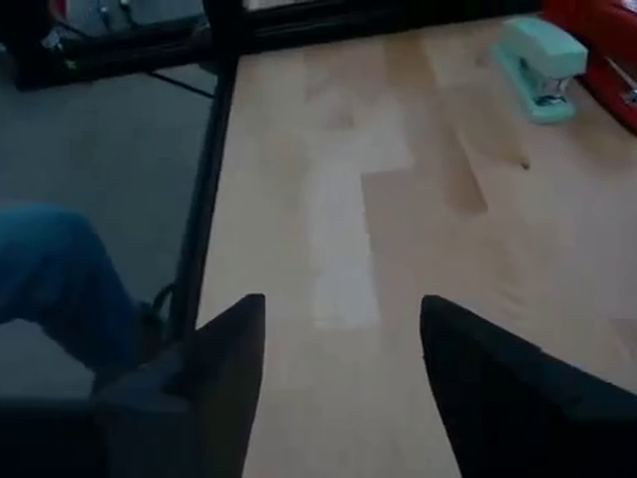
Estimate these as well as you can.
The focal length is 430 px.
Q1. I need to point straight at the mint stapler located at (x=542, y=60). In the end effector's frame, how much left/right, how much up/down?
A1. Right by 7.0 inches, up by 2.7 inches

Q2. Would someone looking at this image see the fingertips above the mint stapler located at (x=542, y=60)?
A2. Nope

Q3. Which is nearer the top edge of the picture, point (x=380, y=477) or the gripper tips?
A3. The gripper tips

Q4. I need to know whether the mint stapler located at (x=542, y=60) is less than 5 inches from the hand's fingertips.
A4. Nope

